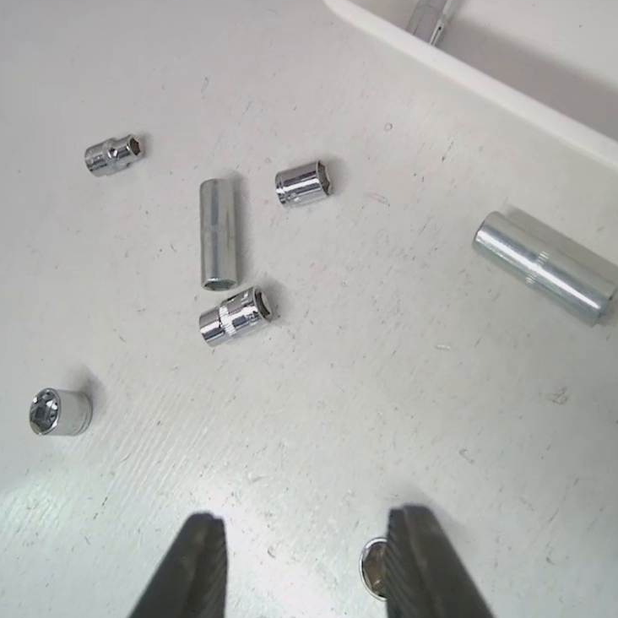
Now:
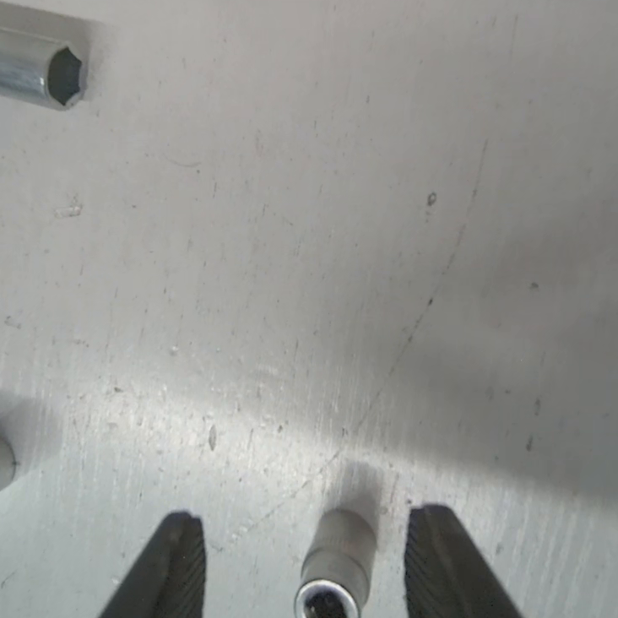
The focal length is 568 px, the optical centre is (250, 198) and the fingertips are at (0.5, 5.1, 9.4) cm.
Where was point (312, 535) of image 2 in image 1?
out of view
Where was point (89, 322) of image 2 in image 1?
[541, 490]
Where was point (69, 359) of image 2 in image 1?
[510, 511]
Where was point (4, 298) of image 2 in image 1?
[467, 433]
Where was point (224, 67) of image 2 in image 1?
out of view
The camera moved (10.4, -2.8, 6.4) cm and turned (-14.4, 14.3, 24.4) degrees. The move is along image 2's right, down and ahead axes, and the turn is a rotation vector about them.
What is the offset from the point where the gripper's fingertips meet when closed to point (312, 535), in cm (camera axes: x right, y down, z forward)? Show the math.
Same point in image 1: out of view, so can't triangulate
Estimated depth ≈ 13.6 cm
Right of the camera ≈ 1.5 cm
Down from the camera ≈ 7.5 cm
From the fingertips = (right, down, depth) - fingertips = (1.5, 7.5, 13.6) - (0.5, 5.1, 9.4) = (1.0, 2.4, 4.2) cm
Is that point where the fingertips would close? no
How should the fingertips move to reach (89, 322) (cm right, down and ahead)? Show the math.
Same point in image 1: (541, 490)
Lens distortion: small
Corrected for the turn = (541, 490) rotated by (14.4, -14.3, -24.4) degrees = (420, 219)
Parallax in x = 420 - 89 = 331 px
Pixels from centre = 420 - 250 = 170 px
Depth = (focal length * move right - pixels from centre * move ahead) / parallax = (568 * 10.4 - 170 * 6.4) / 331 = (5907.2 - 1088) / 331 = 4819.2 / 331 = 14.6 cm
Right of the camera ≈ -4.2 cm
Down from the camera ≈ 3.0 cm
From the fingertips = (right, down, depth) - fingertips = (-4.2, 3.0, 14.6) - (0.5, 5.1, 9.4) = (-4.7, -2.1, 5.2) cm
Is that point where the fingertips would close? no
